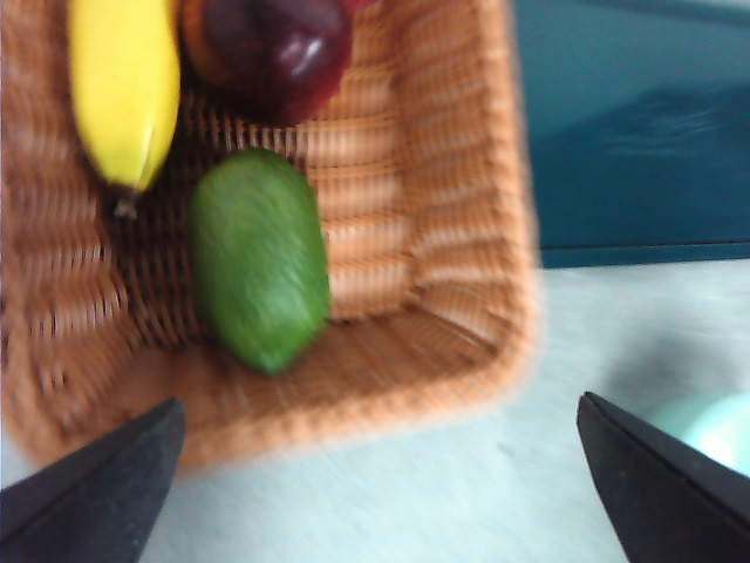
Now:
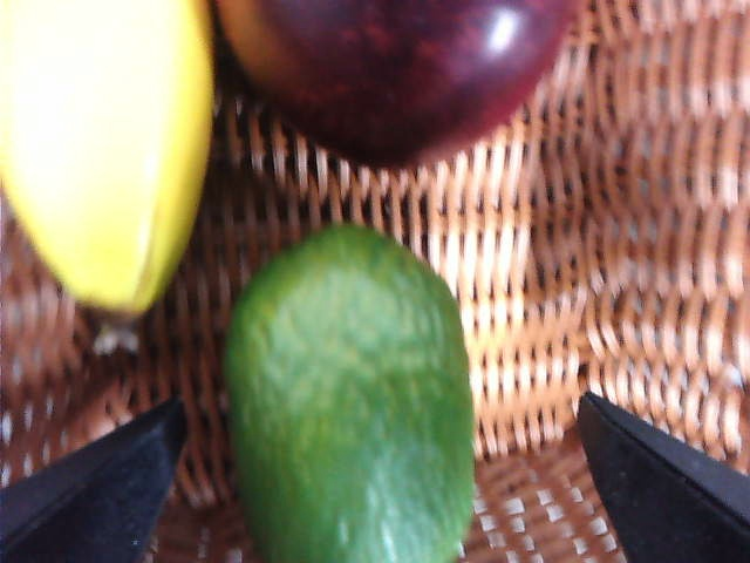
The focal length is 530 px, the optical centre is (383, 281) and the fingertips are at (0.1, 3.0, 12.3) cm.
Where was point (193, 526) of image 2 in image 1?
[167, 358]
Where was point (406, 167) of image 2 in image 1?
[288, 135]
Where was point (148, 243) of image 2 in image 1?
[147, 150]
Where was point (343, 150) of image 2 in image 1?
[248, 115]
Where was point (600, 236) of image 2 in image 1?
[406, 182]
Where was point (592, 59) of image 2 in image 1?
[394, 82]
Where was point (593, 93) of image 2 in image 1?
[396, 102]
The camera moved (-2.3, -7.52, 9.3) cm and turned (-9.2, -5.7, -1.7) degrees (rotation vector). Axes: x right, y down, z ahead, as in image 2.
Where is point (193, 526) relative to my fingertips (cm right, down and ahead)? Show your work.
In image 1: (167, 358)
Lens distortion: small
Corrected for the turn = (167, 358) rotated by (9.2, 5.7, 1.7) degrees = (227, 266)
Parallax in y = 266 − 526 = -260 px
Pixels from centre = 266 − 281 = -15 px
Depth = (focal length × move down − pixels from centre × move ahead) / parallax = (530 × (-7.52) − (-15) × 9.3) / (-260) = (-3985.6 − (-139.5)) / (-260) = -3846.1 / (-260) = 14.8 cm
Right of the camera = (x − centre x) × depth / focal length = (193 − 383) × 14.8 / 530 = -5.3 cm
Down from the camera = (y − centre y) × depth / focal length = (526 − 281) × 14.8 / 530 = 6.8 cm
From the fingertips = (right, down, depth) − fingertips = (-5.3, 6.8, 14.8) − (0.1, 3.0, 12.3) = (-5.4, 3.8, 2.5) cm
Between the fingers? no
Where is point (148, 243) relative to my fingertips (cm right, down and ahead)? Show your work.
In image 1: (147, 150)
Lens distortion: small
Corrected for the turn = (147, 150) rotated by (9.2, 5.7, 1.7) degrees = (202, 56)
Parallax in y = 56 − 243 = -187 px
Pixels from centre = 56 − 281 = -225 px
Depth = (focal length × move down − pixels from centre × move ahead) / parallax = (530 × (-7.52) − (-225) × 9.3) / (-187) = (-3985.6 − (-2092.5)) / (-187) = -1893.1 / (-187) = 10.1 cm
Right of the camera = (x − centre x) × depth / focal length = (148 − 383) × 10.1 / 530 = -4.5 cm
Down from the camera = (y − centre y) × depth / focal length = (243 − 281) × 10.1 / 530 = -0.7 cm
From the fingertips = (right, down, depth) − fingertips = (-4.5, -0.7, 10.1) − (0.1, 3.0, 12.3) = (-4.6, -3.7, -2.2) cm
Between the fingers? no
